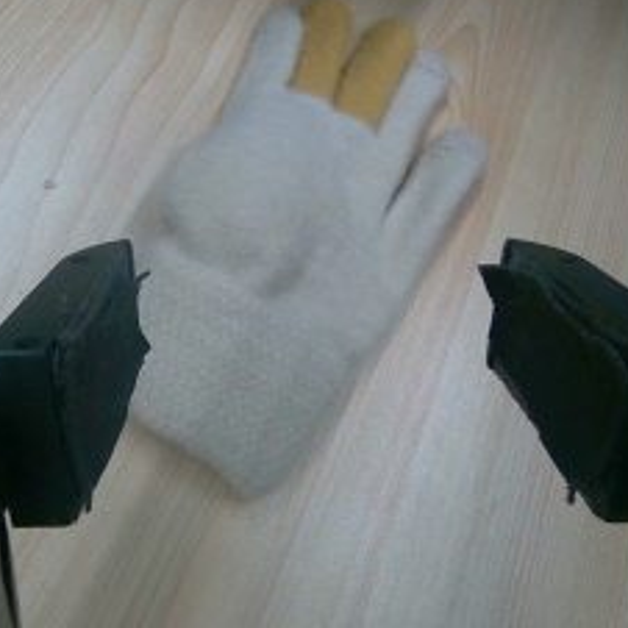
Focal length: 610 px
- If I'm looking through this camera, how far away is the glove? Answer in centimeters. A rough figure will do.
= 19
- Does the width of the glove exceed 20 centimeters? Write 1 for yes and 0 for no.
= 0
